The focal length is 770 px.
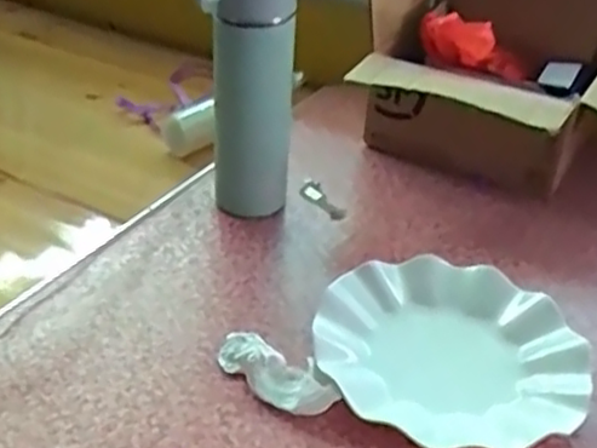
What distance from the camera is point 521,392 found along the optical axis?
528 mm

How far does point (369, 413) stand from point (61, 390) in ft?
0.686

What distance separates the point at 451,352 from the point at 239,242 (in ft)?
0.670

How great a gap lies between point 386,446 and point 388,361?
0.225ft

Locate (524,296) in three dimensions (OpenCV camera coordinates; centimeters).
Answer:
(16.9, 5.4, 59.8)

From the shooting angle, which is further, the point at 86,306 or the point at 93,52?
the point at 93,52

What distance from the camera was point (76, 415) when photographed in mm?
506

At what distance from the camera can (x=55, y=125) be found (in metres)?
0.970

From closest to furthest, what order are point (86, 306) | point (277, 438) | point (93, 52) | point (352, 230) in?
point (277, 438)
point (86, 306)
point (352, 230)
point (93, 52)

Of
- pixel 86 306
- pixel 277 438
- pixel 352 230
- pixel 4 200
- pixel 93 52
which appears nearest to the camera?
pixel 277 438

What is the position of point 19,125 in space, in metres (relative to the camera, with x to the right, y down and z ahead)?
(-0.360, -0.128, 0.975)

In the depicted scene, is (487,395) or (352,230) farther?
(352,230)

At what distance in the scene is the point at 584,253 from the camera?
685 millimetres

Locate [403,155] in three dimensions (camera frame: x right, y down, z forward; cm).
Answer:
(10.5, -6.9, 79.0)

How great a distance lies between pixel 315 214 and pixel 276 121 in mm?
102

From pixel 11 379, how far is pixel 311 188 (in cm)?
32.9

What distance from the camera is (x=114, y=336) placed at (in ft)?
1.873

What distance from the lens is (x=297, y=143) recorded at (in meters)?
0.831

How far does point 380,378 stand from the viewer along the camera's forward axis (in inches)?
21.11

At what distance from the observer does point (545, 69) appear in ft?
2.578

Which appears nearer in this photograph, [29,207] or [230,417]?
[230,417]

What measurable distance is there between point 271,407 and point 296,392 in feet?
0.063

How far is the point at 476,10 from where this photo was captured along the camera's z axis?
80.2 cm
